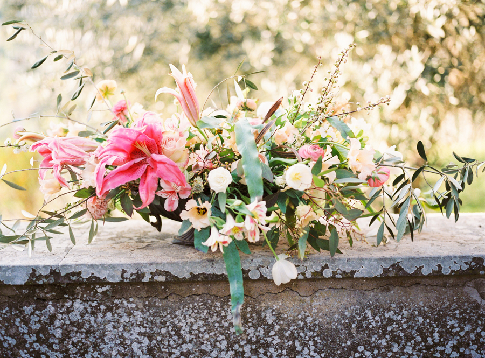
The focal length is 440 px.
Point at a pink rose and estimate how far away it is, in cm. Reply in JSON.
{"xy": [175, 147], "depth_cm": 74.5}
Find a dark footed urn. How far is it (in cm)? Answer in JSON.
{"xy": [172, 216], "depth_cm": 89.9}
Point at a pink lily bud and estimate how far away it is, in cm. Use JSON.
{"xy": [184, 93], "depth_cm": 81.3}
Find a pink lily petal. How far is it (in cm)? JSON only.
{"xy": [124, 175], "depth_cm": 72.3}
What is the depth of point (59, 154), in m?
0.775
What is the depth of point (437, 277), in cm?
83.8
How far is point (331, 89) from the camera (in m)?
0.801
